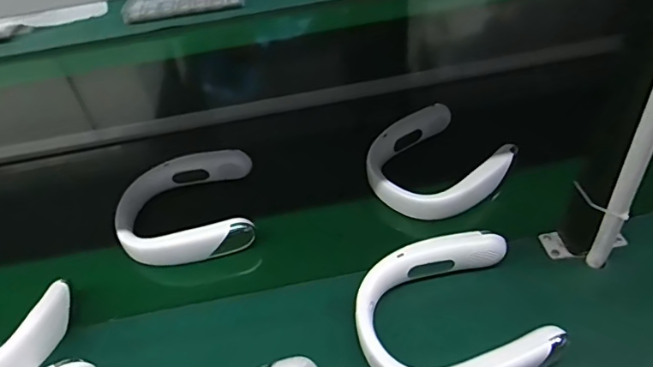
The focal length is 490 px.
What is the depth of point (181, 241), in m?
0.760
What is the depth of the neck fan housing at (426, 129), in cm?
79.1
